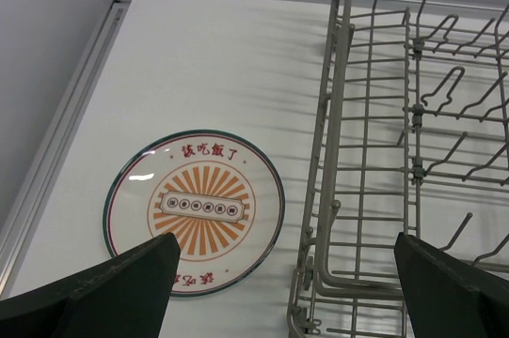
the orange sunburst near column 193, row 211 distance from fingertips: 29.5 cm.
